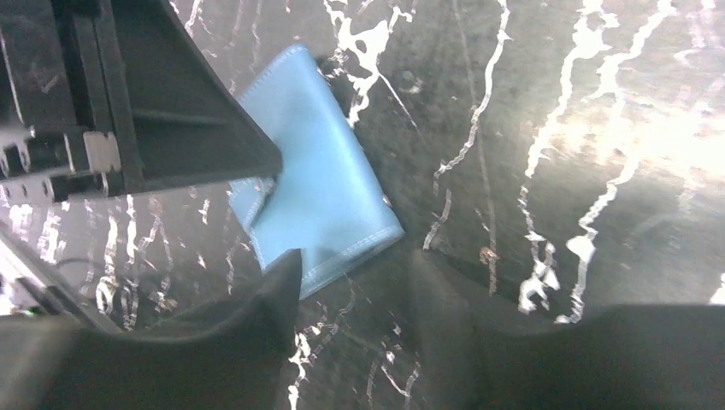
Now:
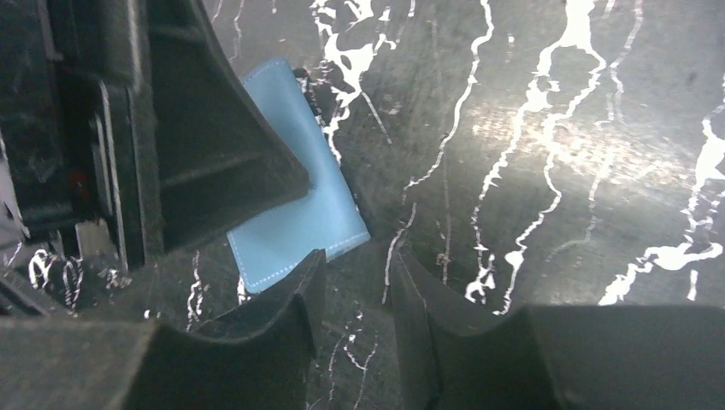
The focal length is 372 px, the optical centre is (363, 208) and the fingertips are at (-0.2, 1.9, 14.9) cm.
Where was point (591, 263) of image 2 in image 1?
[693, 244]
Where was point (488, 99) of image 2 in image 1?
[525, 54]
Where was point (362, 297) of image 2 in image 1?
[398, 307]
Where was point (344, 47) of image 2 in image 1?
[358, 30]
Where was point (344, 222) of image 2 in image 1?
[366, 218]
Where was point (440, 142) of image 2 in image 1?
[472, 114]
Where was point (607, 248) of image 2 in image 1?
[716, 221]
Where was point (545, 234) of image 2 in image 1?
[621, 211]
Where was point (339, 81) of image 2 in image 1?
[356, 68]
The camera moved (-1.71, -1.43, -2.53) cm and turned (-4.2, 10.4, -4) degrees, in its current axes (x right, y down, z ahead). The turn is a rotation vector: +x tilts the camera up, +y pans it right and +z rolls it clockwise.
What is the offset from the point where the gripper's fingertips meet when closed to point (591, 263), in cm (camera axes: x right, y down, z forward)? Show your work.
Same point in image 1: (693, 244)
Lens distortion: small
Corrected for the turn = (693, 244) rotated by (4.2, -10.4, 4) degrees = (585, 232)
Shift in y = 232 - 263 = -31 px
Pixels from centre = 232 - 208 = 24 px
Depth = (focal length * move down - pixels from centre * move ahead) / shift = (372 * (-1.43) - 24 * (-2.53)) / (-31) = (-531.96 - (-60.72)) / (-31) = -471.24 / (-31) = 15.2 cm
Right of the camera = (x - centre x) * depth / focal length = (591 - 363) * 15.2 / 372 = 9.3 cm
Down from the camera = (y - centre y) * depth / focal length = (263 - 208) * 15.2 / 372 = 2.2 cm
Offset = (right, down, depth) - fingertips = (9.3, 2.2, 15.2) - (-0.2, 1.9, 14.9) = (9.5, 0.3, 0.3) cm
Is that point where the fingertips would close? no
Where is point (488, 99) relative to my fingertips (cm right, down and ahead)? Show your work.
Same point in image 1: (525, 54)
Lens distortion: small
Corrected for the turn = (525, 54) rotated by (4.2, -10.4, 4) degrees = (464, 41)
Shift in y = 41 - 99 = -58 px
Pixels from centre = 41 - 208 = -167 px
Depth = (focal length * move down - pixels from centre * move ahead) / shift = (372 * (-1.43) - (-167) * (-2.53)) / (-58) = (-531.96 - 422.51) / (-58) = -954.47 / (-58) = 16.5 cm
Right of the camera = (x - centre x) * depth / focal length = (488 - 363) * 16.5 / 372 = 5.5 cm
Down from the camera = (y - centre y) * depth / focal length = (99 - 208) * 16.5 / 372 = -4.8 cm
Offset = (right, down, depth) - fingertips = (5.5, -4.8, 16.5) - (-0.2, 1.9, 14.9) = (5.7, -6.7, 1.6) cm
Is that point where the fingertips would close? no
